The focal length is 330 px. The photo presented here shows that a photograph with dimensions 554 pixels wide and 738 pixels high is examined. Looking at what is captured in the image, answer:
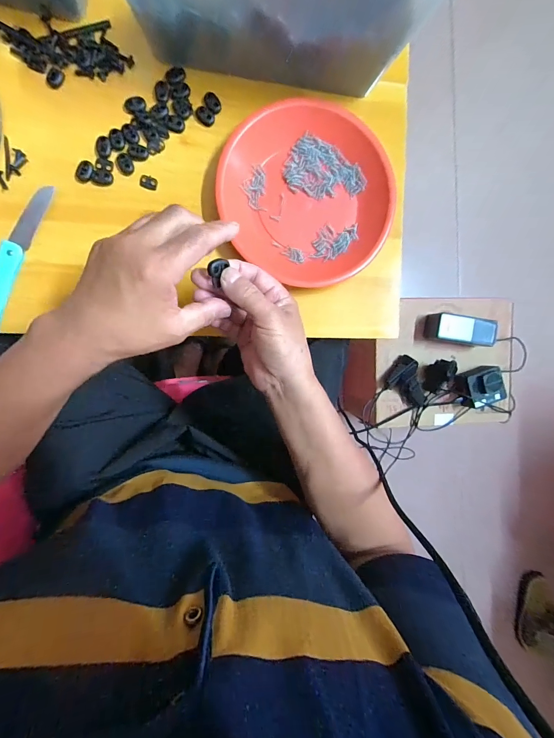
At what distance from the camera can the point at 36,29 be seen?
1.133ft

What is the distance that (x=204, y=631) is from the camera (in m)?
0.198

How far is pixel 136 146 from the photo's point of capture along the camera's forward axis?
1.178ft

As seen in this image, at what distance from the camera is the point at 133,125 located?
0.358m

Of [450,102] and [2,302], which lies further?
[450,102]

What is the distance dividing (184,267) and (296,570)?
26.5 cm

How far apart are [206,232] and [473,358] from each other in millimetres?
730

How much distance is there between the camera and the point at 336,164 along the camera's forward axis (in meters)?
0.381

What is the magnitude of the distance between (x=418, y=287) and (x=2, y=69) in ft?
3.636

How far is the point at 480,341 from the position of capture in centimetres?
66.7

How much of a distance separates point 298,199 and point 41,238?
0.287 m

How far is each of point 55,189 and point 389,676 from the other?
51.4cm

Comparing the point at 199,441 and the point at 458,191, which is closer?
the point at 199,441

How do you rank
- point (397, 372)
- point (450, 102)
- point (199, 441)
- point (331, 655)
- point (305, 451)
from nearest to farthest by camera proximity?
1. point (331, 655)
2. point (305, 451)
3. point (199, 441)
4. point (397, 372)
5. point (450, 102)

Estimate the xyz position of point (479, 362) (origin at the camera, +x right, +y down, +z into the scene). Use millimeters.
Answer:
(470, -14, 755)

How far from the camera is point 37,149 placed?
1.153 feet

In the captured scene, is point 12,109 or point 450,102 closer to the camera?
point 12,109

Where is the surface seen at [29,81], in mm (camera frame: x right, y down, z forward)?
(-260, -302, 348)

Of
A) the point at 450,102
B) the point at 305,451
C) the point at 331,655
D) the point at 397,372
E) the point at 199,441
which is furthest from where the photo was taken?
the point at 450,102

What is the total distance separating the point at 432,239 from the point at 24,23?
104.1 cm

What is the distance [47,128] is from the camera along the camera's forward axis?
351 millimetres

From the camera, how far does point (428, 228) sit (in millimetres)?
1060

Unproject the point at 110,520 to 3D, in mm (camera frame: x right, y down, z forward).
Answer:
(-158, 145, 312)
